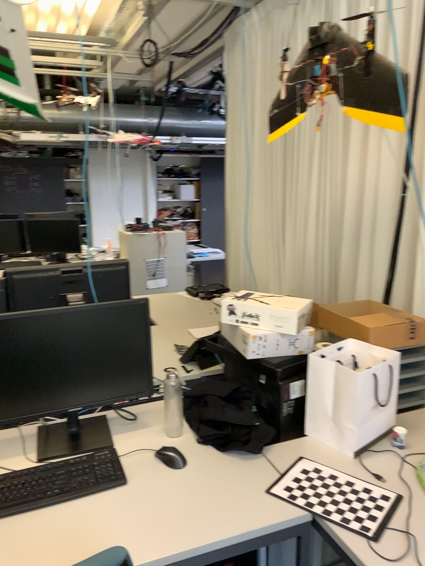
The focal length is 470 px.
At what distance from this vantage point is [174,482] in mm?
1400

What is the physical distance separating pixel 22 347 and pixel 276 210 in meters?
2.23

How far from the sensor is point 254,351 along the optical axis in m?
1.70

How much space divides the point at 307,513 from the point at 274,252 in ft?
7.65

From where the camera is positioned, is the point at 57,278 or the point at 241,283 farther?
the point at 241,283

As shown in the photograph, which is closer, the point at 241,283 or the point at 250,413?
the point at 250,413

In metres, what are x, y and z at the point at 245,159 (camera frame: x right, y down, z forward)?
(0.27, -0.93, 3.72)

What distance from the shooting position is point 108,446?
1576 mm

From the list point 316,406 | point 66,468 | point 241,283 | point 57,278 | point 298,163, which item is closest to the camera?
point 66,468

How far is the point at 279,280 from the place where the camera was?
11.2 ft

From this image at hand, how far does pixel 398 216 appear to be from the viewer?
2.22 meters

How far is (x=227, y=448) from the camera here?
5.13ft

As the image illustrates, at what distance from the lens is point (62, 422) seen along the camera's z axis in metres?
1.78

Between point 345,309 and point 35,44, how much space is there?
3.75 m

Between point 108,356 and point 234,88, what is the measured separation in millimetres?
2820

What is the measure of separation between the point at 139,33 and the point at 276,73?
1.53m

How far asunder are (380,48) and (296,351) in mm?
1363

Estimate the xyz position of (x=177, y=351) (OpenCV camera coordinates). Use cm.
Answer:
(-19, 40, 253)

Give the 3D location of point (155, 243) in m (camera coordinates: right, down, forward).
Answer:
(-0.56, -0.33, 4.69)

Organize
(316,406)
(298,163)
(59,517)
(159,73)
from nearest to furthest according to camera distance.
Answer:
(59,517), (316,406), (298,163), (159,73)

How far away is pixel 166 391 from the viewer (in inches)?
81.1

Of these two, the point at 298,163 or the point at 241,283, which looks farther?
the point at 241,283

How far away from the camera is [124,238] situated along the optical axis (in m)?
4.62
